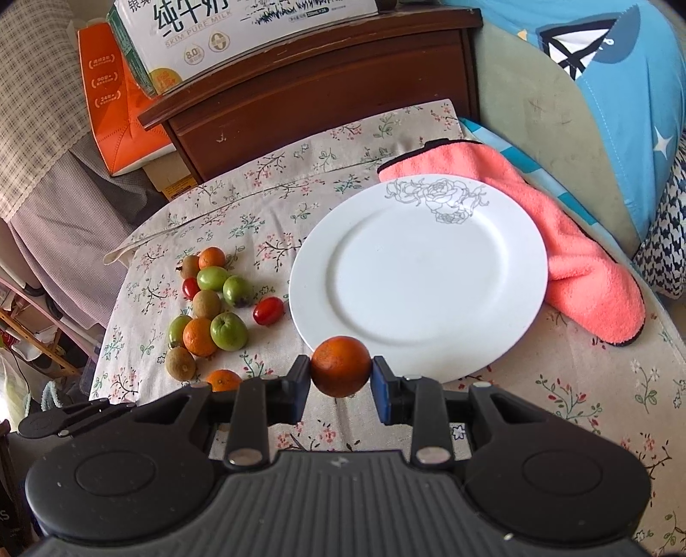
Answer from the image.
<question>Tell me the distance between the camera and the pink towel at (x=575, y=257). [m] Digits only.</question>
<answer>0.177</answer>
<question>The white plate at (x=429, y=274) is less than 0.4 m from camera, true? Return a boolean.</question>
<answer>true</answer>
<question>Tell me how far into the scene point (x=509, y=418) sits, measured from the camera. [m] Digits only.</question>
<answer>0.073</answer>
<question>How far off is point (x=343, y=193) from the pink towel at (x=575, y=257)? [m] Digits only.</question>
<answer>0.254</answer>
<question>Please report the distance between the lens and point (x=404, y=201). [m] Digits only.</question>
<answer>0.288</answer>
